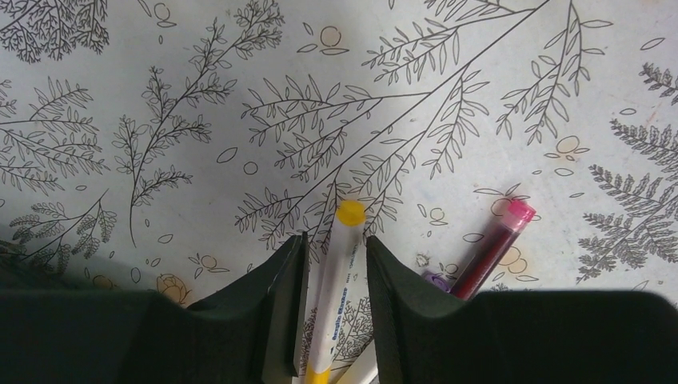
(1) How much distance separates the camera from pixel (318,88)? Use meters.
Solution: Approx. 0.133m
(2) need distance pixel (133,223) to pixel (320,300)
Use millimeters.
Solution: Approx. 97mm
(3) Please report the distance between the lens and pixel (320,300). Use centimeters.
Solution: Approx. 16.8cm
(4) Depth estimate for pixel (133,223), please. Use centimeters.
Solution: Approx. 16.5cm
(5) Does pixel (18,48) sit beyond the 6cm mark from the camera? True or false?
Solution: True
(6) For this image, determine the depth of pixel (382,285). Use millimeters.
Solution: Approx. 91mm
